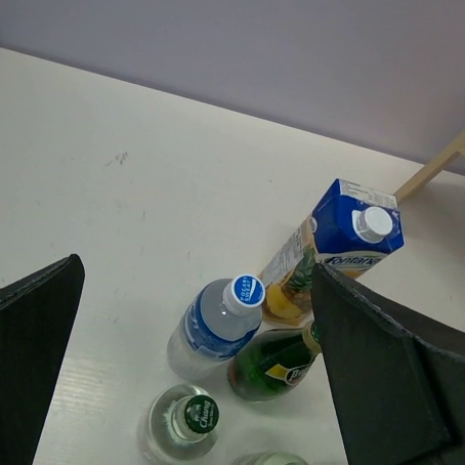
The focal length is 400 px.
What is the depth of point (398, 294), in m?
0.627
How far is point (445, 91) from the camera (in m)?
0.685
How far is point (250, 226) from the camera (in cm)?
61.7
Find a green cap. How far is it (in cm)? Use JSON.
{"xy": [203, 414], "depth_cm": 30.1}
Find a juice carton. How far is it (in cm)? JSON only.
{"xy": [350, 231], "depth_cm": 36.3}
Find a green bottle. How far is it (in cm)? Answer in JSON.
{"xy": [272, 363], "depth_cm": 39.4}
